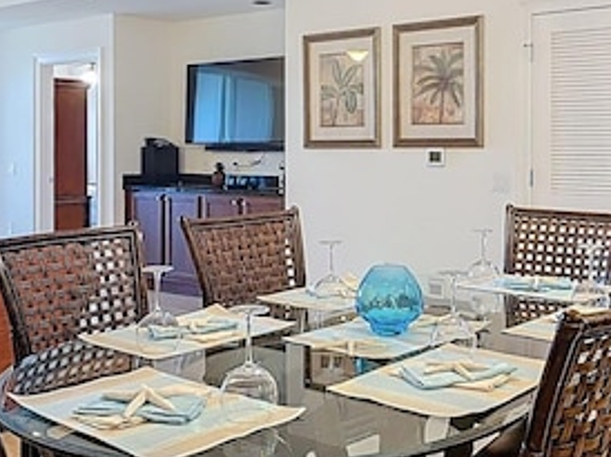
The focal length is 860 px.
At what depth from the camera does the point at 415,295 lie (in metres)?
2.38

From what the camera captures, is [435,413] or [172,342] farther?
[172,342]

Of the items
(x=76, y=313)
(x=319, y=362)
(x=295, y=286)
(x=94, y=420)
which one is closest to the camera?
(x=94, y=420)

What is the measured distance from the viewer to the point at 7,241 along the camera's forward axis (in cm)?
252

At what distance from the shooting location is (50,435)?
1.69 metres

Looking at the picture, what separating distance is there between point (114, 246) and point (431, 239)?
3244mm

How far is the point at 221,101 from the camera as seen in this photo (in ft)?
24.9

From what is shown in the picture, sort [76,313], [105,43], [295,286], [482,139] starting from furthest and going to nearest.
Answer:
1. [105,43]
2. [482,139]
3. [295,286]
4. [76,313]

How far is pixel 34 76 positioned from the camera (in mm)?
8413

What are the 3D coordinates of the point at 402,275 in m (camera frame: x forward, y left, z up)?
(2.39, -0.27, -0.13)

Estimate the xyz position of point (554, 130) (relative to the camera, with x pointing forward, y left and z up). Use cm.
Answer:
(509, -151, 60)

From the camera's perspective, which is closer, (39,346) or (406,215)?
(39,346)

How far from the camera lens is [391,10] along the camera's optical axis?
224 inches

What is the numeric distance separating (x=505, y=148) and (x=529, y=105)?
308 millimetres

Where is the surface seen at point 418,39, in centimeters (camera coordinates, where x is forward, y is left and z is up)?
(557, -75, 126)

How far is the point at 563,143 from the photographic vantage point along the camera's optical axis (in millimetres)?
5063

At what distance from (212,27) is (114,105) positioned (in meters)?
1.15

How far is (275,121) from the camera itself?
720 centimetres

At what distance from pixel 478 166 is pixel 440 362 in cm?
349

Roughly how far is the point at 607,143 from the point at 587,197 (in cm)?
34

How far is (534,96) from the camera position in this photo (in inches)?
203

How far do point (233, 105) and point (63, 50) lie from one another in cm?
188

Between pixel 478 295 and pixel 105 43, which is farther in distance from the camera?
pixel 105 43
